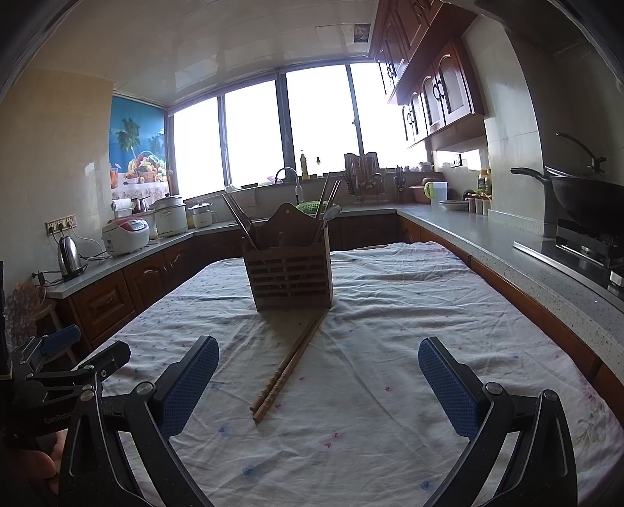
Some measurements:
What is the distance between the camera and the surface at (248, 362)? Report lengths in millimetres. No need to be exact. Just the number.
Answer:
290
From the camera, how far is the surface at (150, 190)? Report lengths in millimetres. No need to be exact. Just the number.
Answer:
1841
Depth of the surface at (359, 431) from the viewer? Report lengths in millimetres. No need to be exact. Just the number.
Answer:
176
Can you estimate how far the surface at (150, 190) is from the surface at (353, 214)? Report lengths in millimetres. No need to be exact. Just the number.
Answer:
1937
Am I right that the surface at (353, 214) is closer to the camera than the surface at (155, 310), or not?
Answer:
no
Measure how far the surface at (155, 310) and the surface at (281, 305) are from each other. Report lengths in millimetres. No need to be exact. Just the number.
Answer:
322
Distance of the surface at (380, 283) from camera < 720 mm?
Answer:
yes
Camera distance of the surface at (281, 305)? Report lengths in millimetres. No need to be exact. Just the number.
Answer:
427
